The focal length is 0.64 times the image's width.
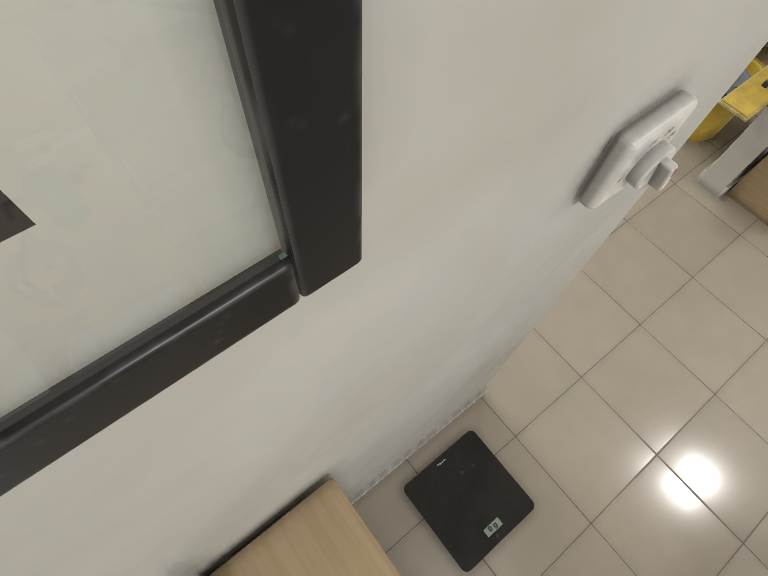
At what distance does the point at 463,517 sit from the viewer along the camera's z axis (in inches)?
59.45

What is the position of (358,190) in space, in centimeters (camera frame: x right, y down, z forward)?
(-0.8, -3.1, 15.8)

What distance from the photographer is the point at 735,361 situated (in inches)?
71.02

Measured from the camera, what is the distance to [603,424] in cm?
168.0

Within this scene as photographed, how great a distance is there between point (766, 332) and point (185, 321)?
2278mm

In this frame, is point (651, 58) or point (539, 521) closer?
point (651, 58)

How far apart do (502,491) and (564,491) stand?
208mm

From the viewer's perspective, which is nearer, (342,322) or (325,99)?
(325,99)

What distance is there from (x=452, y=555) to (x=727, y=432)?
3.401 ft

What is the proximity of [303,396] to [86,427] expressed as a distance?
8.91 inches

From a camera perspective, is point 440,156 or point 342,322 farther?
point 342,322

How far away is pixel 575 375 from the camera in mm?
1755

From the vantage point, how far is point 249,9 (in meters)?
0.089

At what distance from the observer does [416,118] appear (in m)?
0.196

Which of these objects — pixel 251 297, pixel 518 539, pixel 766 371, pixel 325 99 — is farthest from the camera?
pixel 766 371

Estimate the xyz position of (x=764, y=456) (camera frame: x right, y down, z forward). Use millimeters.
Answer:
(1272, 563, 1654)

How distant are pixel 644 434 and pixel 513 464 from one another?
469 millimetres

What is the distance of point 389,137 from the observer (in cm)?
19.3

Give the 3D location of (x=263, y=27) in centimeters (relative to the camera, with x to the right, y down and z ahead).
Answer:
(-2.3, -4.9, 9.3)

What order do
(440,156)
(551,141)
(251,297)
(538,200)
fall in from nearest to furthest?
1. (251,297)
2. (440,156)
3. (551,141)
4. (538,200)

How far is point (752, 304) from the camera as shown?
6.278ft

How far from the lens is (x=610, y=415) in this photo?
169.5 centimetres

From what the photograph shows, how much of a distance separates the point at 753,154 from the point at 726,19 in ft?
6.535
